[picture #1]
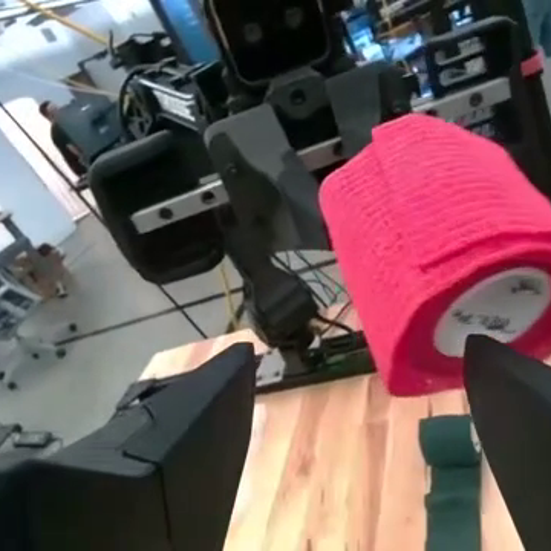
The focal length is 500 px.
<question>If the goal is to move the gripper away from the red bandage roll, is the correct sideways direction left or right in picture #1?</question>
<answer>Left.</answer>
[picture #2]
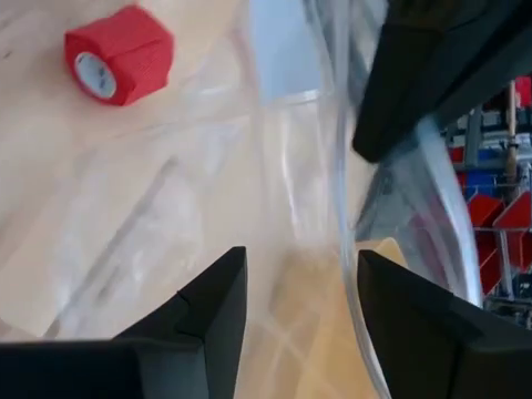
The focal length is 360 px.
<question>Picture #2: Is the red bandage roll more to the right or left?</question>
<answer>Left.</answer>
